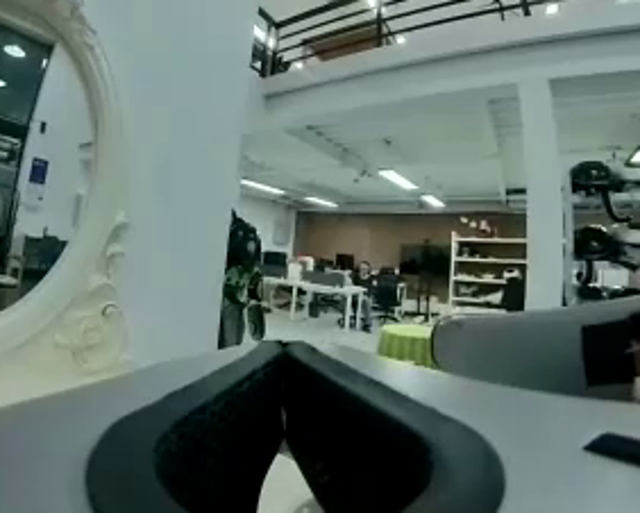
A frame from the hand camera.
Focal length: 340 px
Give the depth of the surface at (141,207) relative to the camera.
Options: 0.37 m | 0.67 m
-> 0.67 m
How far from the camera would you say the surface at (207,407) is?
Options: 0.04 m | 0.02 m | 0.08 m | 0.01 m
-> 0.08 m
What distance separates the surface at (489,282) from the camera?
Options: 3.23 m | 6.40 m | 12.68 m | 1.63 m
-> 6.40 m
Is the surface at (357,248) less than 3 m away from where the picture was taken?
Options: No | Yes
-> No
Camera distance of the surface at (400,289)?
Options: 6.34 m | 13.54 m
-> 6.34 m
